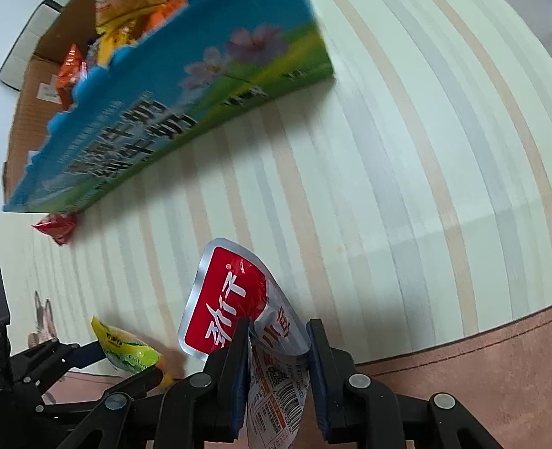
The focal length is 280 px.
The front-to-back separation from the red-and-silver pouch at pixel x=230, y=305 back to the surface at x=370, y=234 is 6 cm.
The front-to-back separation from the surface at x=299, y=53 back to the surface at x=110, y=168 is 7 cm.
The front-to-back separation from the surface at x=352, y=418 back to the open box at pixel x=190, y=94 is 10 cm.
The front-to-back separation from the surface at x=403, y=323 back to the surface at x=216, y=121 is 5 cm.
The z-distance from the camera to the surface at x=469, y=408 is 13 cm.
